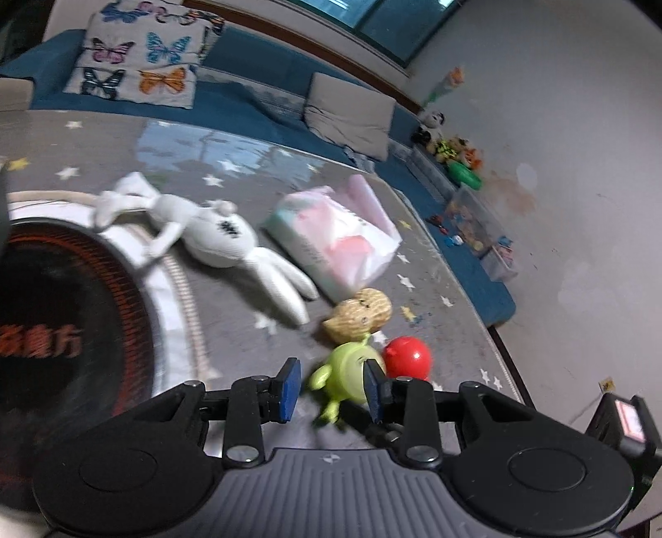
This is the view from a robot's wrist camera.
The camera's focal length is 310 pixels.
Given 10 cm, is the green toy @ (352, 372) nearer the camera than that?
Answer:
Nope.
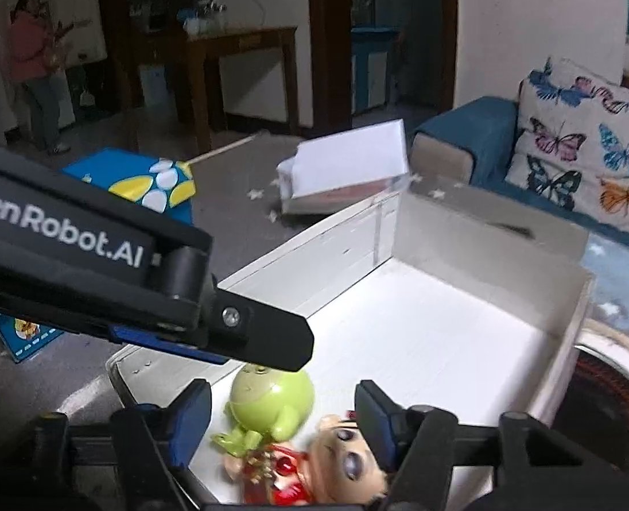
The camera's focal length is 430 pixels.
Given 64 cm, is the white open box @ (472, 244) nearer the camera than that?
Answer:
Yep.
